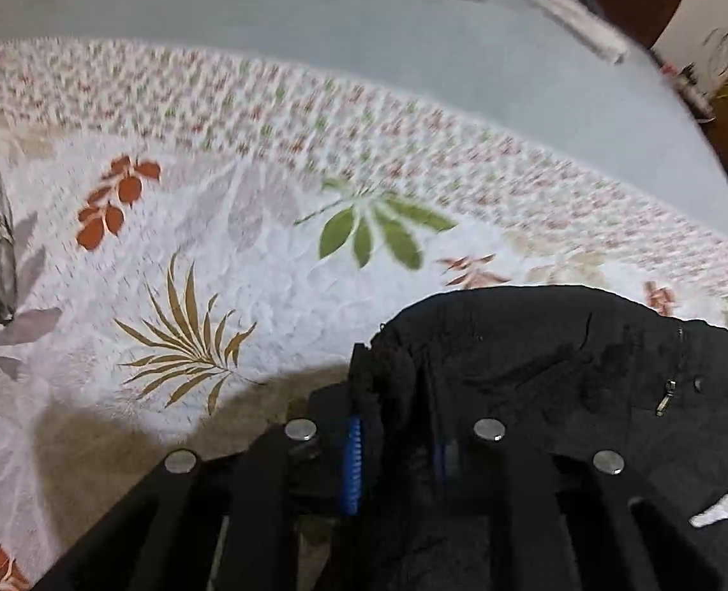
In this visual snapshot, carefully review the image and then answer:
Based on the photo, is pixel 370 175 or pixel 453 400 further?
pixel 370 175

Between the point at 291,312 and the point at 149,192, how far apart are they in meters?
0.154

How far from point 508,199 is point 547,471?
392mm

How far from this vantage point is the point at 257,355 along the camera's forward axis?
0.253 metres

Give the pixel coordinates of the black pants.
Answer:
[551, 352]

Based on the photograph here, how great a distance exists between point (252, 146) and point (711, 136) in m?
2.470

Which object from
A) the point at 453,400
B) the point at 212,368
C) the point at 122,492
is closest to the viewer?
the point at 453,400

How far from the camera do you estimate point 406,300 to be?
0.311 meters

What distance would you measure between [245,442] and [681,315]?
533mm

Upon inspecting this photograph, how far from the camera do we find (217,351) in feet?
0.804

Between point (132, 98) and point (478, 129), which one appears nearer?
point (132, 98)

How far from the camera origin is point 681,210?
526mm

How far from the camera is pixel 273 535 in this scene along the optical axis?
0.054m

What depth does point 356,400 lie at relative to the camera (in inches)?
3.90

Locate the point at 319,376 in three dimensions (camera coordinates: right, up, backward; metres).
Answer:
(-0.030, -0.055, -0.260)

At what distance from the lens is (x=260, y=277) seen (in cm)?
27.9

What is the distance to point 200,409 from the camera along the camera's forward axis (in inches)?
8.81

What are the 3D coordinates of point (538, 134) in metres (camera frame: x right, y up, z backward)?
(0.248, 0.228, -0.486)
